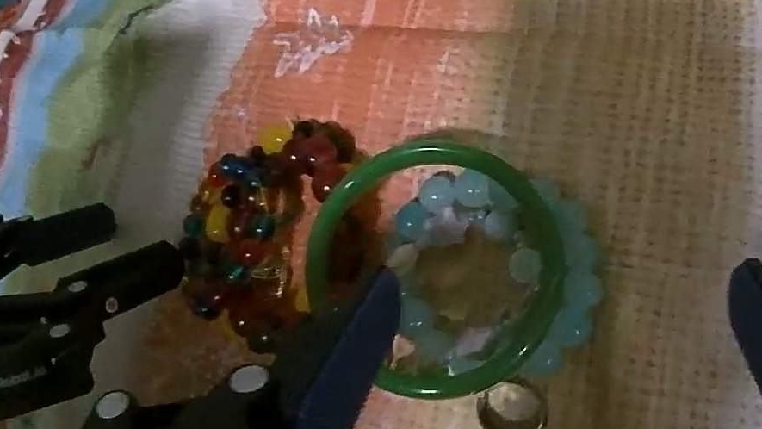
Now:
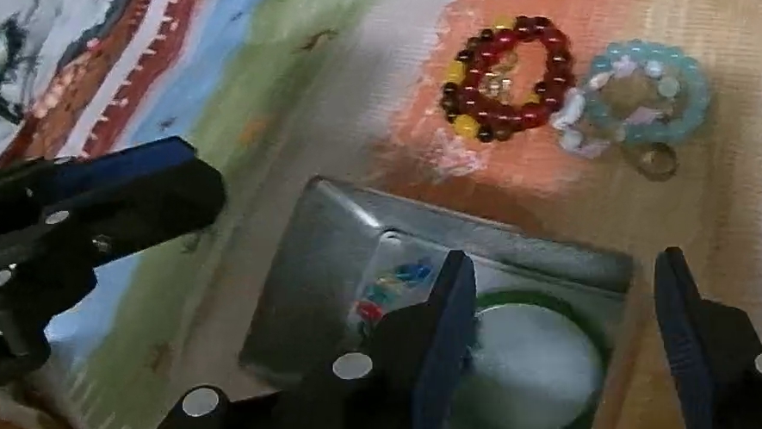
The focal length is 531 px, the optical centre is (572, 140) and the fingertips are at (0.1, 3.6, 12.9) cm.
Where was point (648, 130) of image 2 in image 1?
[495, 355]
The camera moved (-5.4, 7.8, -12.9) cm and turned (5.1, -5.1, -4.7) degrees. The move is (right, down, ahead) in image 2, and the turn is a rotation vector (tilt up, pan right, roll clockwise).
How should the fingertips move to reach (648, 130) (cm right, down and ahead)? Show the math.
In image 1: (495, 355)
Lens distortion: small
With the camera's turn undone = (495, 355) rotated by (-5.1, 5.1, 4.7) degrees = (521, 404)
Parallax in y = 404 - 130 = 274 px
Pixels from centre = 404 - 140 = 264 px
Depth = (focal length × move down - pixels from centre × move ahead) / parallax = (531 × 7.8 - 264 × (-12.9)) / 274 = (4141.8 - (-3405.6)) / 274 = 7547.4 / 274 = 27.5 cm
Right of the camera = (x - centre x) × depth / focal length = (648 - 572) × 27.5 / 531 = 3.9 cm
Down from the camera = (y - centre y) × depth / focal length = (130 - 140) × 27.5 / 531 = -0.5 cm
From the fingertips = (right, down, depth) - fingertips = (3.9, -0.5, 27.5) - (0.1, 3.6, 12.9) = (3.8, -4.1, 14.6) cm
Between the fingers? no
